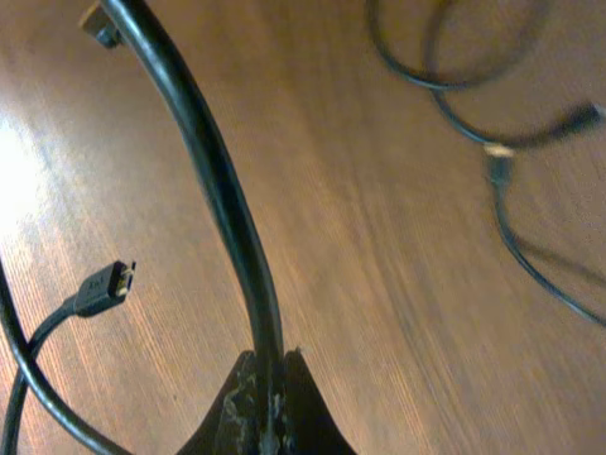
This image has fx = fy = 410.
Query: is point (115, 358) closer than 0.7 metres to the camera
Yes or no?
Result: yes
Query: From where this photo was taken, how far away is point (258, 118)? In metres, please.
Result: 0.330 metres
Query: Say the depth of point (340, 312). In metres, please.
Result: 0.326 metres
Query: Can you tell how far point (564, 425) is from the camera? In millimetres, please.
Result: 338 millimetres
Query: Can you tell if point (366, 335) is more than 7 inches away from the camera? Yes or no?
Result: yes
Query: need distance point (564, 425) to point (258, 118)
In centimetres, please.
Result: 34.9 centimetres
